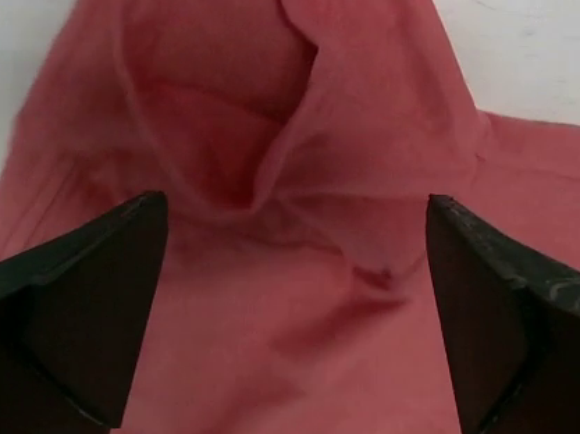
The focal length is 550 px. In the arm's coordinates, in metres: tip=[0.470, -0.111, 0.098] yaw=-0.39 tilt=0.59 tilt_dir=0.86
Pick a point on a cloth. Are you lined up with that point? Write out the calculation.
Cloth: at (251, 63)
Spot straight below the gripper: (264, 128)
Gap right in the image ~ -0.004 m
Gap up in the image ~ 0.026 m
Image right, in the arm's axes = (cos(yaw), sin(yaw)) = (cos(-0.39), sin(-0.39)) = (0.925, -0.380)
Image up, in the arm's axes = (-sin(yaw), cos(yaw)) = (0.380, 0.925)
Move = gap right * image right + gap up * image up = -0.004 * (0.925, -0.380) + 0.026 * (0.380, 0.925) = (0.006, 0.026) m
New position = tip + move = (0.470, -0.111) + (0.006, 0.026) = (0.476, -0.085) m
Distance to move = sqrt(0.006**2 + 0.026**2) = 0.027 m
Lined up (within 0.02 m)? 0.027 >= 0.02, so no
